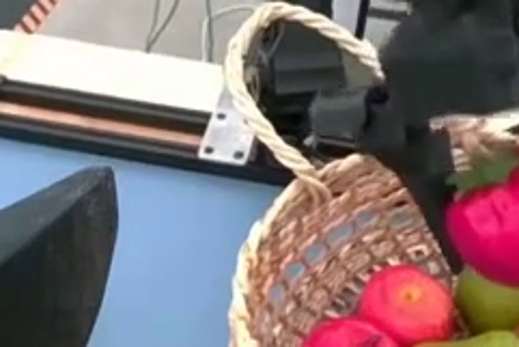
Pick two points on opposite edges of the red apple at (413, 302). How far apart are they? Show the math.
True size ≈ 5.5 cm
Edges: (390, 334), (431, 278)
Size in the image = √((431 - 390)² + (334 - 278)²) = 69 px
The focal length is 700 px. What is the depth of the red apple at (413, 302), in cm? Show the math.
Depth = focal length × true size / size in the image = 700 × 5.5 / 69 = 55.8 cm
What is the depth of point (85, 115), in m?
0.753
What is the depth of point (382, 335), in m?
0.499
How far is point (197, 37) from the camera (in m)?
2.318
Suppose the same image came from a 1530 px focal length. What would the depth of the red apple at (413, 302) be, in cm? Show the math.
Depth = focal length × true size / size in the image = 1530 × 5.5 / 69 = 122.0 cm
